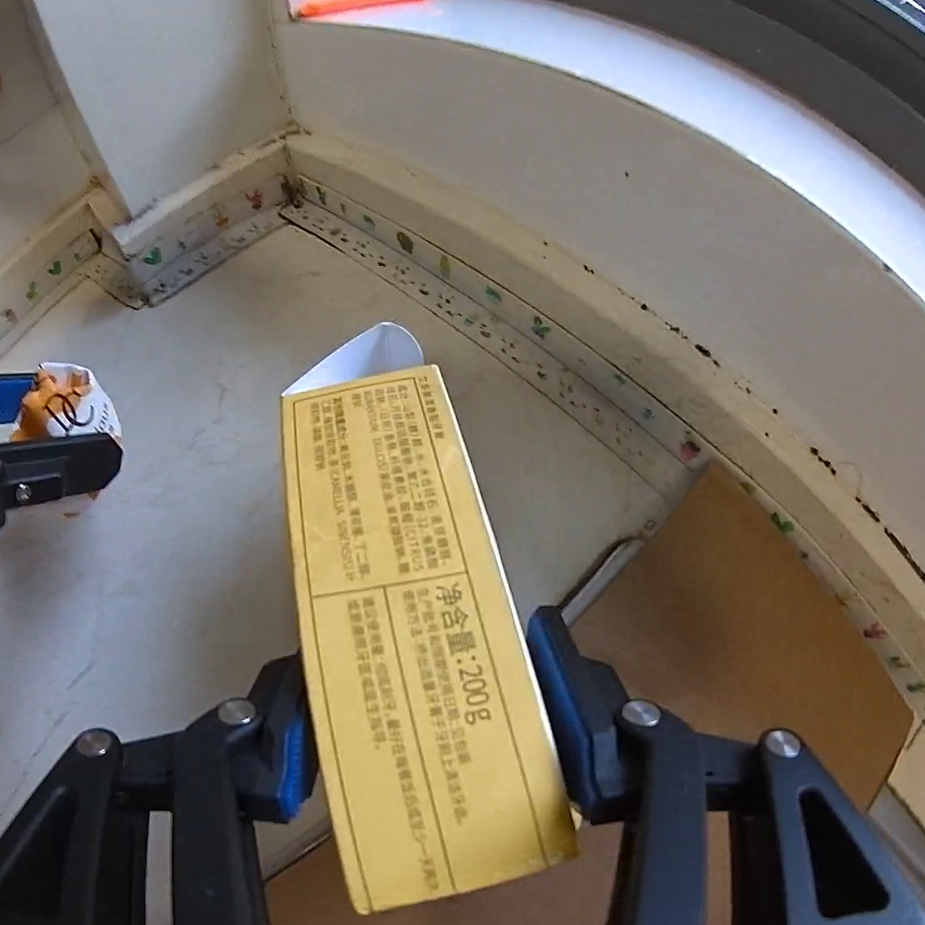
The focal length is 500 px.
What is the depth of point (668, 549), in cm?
15.5
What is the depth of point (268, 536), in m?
0.172
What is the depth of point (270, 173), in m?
0.223
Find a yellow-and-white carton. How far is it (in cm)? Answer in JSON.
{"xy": [412, 620], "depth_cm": 8.6}
